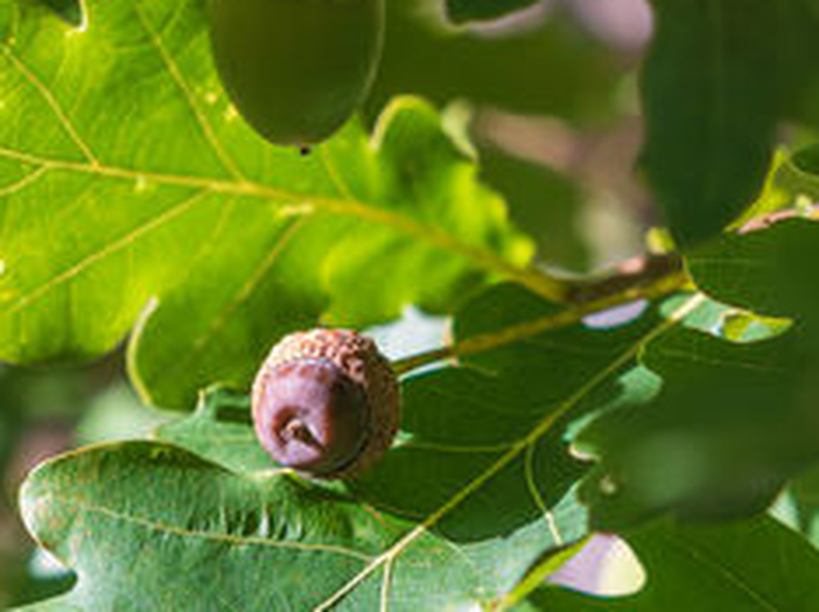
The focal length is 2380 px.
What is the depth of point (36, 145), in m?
0.251
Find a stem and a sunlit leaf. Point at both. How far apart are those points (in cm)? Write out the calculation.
Stem: at (593, 302), depth ≈ 26.7 cm
Sunlit leaf: at (152, 183), depth ≈ 25.9 cm
Gap in the image plane ≈ 5.0 cm
Depth gap = 26.7 - 25.9 = 0.8 cm
Distance = √(gap in the image plane² + depth gap²) = √(5.0² + 0.8²) = 5.1 cm
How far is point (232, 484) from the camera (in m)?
0.240
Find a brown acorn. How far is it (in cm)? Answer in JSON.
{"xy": [327, 403], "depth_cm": 23.3}
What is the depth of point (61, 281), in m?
0.258
